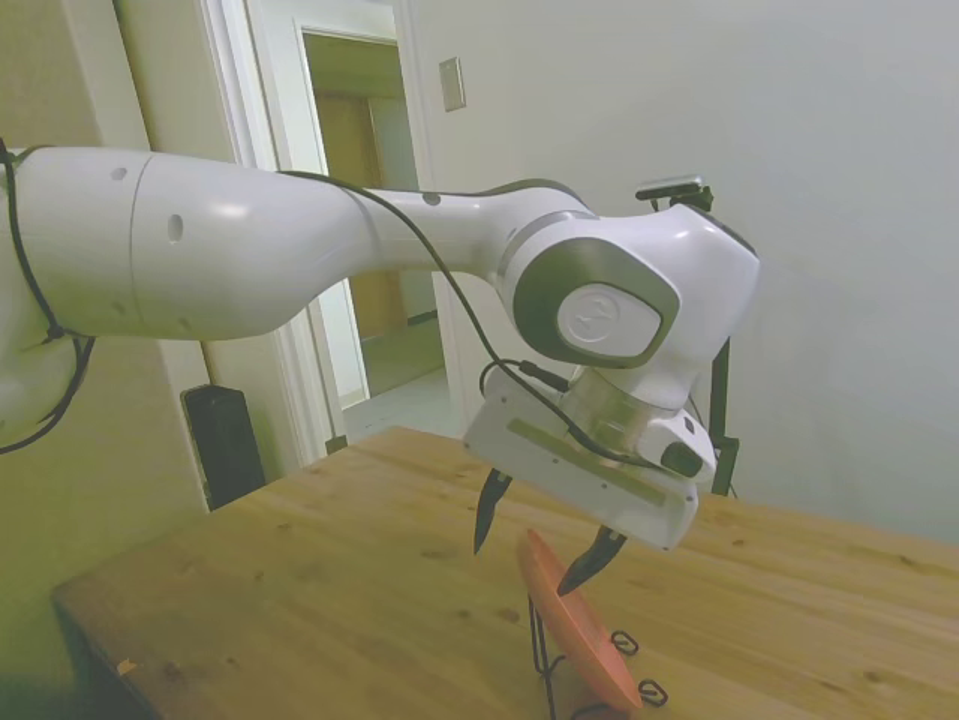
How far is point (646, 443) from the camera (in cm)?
44.0
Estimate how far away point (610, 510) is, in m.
0.489
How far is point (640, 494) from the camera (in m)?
0.478
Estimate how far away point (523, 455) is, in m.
0.494
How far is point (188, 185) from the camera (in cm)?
31.5
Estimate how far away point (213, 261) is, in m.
0.315
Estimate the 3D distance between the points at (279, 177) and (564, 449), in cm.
29.5
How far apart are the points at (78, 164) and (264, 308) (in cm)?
11.6
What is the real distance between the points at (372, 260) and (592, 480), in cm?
25.0
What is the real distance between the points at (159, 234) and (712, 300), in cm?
33.5
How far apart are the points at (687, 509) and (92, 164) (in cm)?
45.7
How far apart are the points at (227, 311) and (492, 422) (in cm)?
23.5
